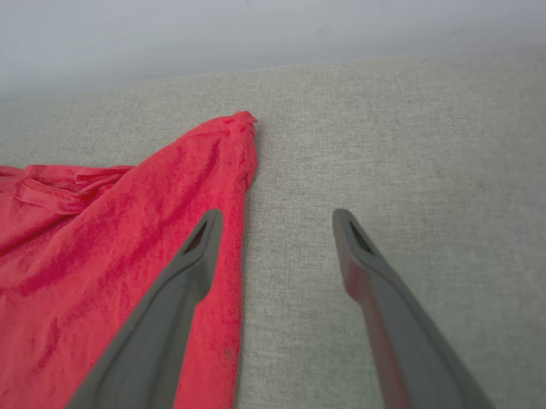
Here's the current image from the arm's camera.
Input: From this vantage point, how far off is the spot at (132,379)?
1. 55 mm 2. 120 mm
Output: 1. 55 mm
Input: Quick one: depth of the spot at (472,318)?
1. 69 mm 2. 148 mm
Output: 2. 148 mm
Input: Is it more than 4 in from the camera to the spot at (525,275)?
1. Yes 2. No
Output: 1. Yes
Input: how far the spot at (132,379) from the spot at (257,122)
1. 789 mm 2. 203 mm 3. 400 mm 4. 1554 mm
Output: 2. 203 mm
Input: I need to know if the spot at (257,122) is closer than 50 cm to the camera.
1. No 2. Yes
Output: 2. Yes
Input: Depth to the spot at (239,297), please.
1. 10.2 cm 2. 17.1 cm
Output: 2. 17.1 cm
